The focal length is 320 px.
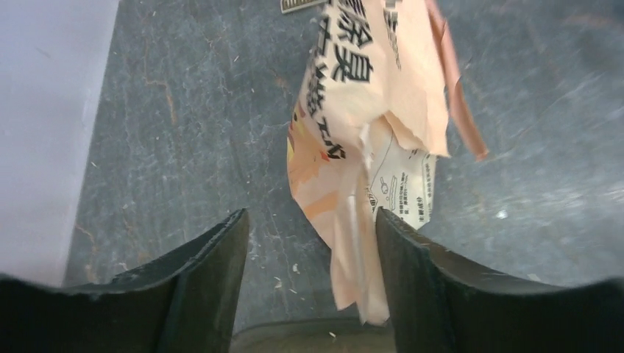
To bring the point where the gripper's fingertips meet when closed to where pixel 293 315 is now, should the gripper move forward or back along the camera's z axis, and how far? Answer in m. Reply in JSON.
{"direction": "forward", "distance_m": 0.171}

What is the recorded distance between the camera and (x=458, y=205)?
0.297m

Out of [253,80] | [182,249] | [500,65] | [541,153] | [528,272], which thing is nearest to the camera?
[182,249]

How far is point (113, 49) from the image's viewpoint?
21.88 inches

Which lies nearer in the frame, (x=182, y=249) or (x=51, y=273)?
(x=182, y=249)

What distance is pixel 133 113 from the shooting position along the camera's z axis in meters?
0.488

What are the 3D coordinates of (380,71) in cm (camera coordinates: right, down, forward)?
(3.3, -5.5, 16.5)

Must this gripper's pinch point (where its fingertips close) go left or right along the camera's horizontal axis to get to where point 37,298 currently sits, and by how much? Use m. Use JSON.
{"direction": "left", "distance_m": 0.033}

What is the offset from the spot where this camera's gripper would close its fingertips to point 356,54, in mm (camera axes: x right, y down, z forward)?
(22, -81, 11)

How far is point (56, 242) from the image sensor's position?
1.459ft

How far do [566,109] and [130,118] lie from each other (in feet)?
1.821

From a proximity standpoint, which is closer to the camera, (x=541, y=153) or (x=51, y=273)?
(x=541, y=153)

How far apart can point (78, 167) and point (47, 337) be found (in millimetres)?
561

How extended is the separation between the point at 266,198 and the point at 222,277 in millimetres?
265

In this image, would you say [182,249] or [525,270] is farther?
[525,270]

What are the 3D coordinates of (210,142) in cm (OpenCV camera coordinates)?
(-14.0, -4.6, 42.0)

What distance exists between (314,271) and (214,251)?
0.796ft

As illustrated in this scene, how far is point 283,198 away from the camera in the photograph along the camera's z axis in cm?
36.0

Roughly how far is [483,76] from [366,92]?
23.1cm

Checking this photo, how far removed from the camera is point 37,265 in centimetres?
42.1

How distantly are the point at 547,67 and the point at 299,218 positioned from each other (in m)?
0.289

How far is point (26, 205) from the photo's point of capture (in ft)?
1.377

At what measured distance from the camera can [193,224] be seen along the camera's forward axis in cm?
39.2

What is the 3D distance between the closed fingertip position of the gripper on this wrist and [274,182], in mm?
227

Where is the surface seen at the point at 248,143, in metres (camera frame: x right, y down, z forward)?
(-0.086, -0.042, 0.399)

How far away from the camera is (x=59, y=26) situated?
1.621 feet

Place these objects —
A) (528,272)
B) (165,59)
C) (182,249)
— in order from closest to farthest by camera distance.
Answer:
(182,249)
(528,272)
(165,59)
